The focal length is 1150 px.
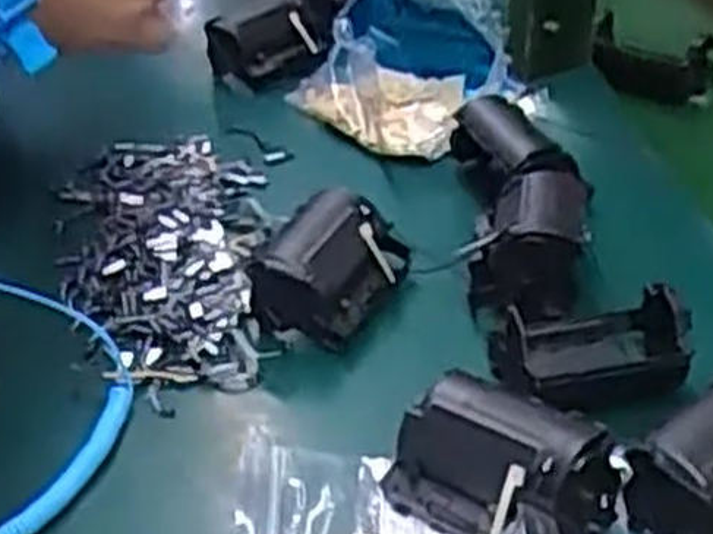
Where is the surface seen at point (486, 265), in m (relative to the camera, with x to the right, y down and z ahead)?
(0.057, -0.001, 0.503)

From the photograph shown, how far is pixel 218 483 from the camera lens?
41.5 cm

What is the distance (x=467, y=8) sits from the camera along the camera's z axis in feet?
2.098

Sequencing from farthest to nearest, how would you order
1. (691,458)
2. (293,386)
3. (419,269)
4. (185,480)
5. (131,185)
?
(131,185)
(419,269)
(293,386)
(185,480)
(691,458)

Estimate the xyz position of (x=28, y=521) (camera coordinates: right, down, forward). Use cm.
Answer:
(-11.4, 8.9, 39.8)

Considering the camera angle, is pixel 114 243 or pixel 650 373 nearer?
pixel 650 373

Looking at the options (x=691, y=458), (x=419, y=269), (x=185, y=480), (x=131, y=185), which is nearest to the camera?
(x=691, y=458)

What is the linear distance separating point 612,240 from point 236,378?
0.202 meters

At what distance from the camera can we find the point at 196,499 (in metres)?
0.410

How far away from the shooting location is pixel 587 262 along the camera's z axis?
486 millimetres

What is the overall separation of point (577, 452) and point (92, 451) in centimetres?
18.1

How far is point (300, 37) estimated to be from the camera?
73.7 centimetres

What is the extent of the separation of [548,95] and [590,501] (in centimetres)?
32.7

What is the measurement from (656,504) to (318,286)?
0.540 ft

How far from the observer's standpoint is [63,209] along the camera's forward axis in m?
0.593

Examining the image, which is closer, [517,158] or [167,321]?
[167,321]

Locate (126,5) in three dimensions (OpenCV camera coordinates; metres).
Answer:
(-0.105, -0.120, 0.525)

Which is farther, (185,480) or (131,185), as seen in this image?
(131,185)

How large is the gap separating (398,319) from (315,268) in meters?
0.049

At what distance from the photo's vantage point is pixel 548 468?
1.218ft

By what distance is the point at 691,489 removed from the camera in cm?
36.9

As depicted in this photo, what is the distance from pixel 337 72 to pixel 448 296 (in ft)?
0.694

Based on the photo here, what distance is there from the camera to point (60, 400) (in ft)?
1.525
